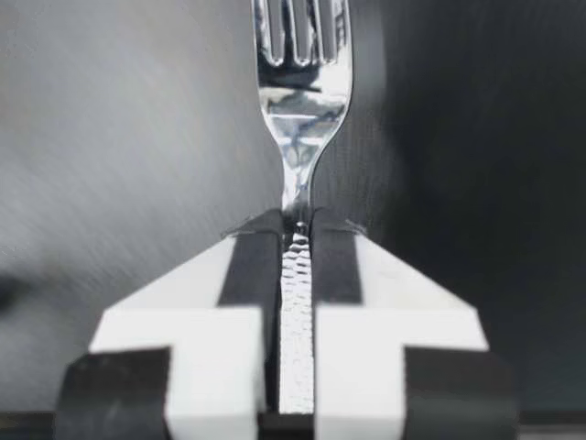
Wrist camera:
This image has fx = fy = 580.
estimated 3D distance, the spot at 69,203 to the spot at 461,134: 6.2 inches
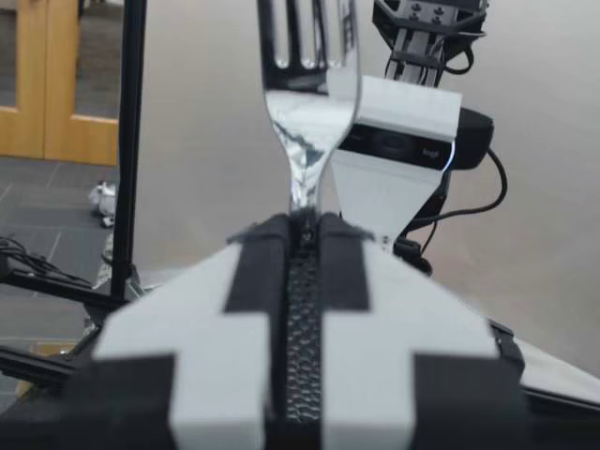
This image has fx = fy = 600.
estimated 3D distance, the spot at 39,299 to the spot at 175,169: 65.3 inches
